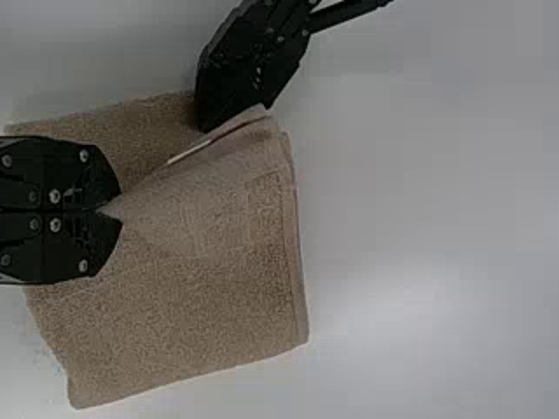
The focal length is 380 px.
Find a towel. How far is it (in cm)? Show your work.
Position in the image: (196, 297)
Edges: (134, 102), (189, 377)
Apparent size = sqrt((189 - 134)^2 + (377 - 102)^2) = 280 px
Actual size: about 20.9 cm
Distance = focal length * actual size / apparent size = 380 * 20.9 / 280 = 28.4 cm
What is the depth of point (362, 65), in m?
0.30
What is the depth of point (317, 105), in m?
0.30
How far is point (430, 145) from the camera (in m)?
0.33
